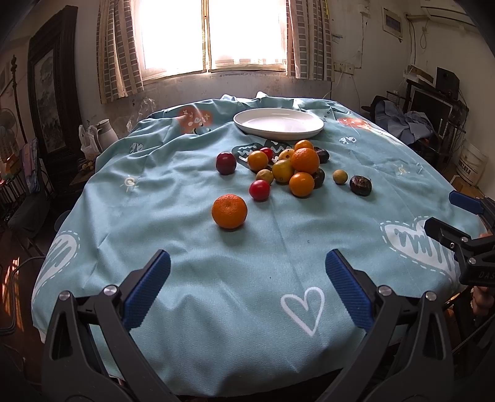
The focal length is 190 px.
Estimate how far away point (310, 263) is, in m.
0.193
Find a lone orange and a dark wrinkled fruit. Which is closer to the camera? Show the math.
Lone orange: pixel (229, 211), depth ≈ 22.7 cm
Dark wrinkled fruit: pixel (360, 185), depth ≈ 28.0 cm
Comparison: 22.7 < 28.0
Answer: lone orange
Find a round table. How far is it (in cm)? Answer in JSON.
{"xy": [186, 278], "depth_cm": 18.3}
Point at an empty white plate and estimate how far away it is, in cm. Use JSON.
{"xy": [278, 122], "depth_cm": 54.3}
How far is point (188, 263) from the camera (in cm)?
19.8
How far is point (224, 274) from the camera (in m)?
0.186
